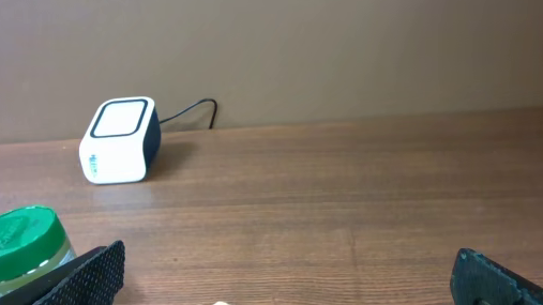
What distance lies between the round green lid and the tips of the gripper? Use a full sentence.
From the fingertips, the distance to the round green lid comes to 10.7 inches.

